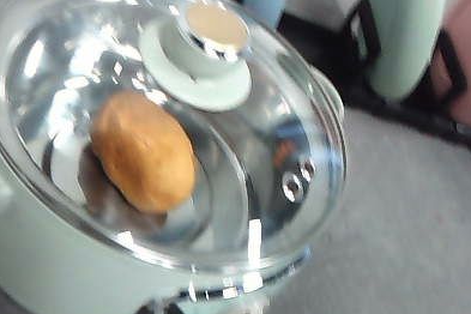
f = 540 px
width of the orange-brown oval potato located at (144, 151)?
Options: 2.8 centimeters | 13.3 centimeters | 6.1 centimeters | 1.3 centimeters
6.1 centimeters
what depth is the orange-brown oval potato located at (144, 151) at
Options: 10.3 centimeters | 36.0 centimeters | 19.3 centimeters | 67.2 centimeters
36.0 centimeters
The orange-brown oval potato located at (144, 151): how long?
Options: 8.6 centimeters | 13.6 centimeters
8.6 centimeters
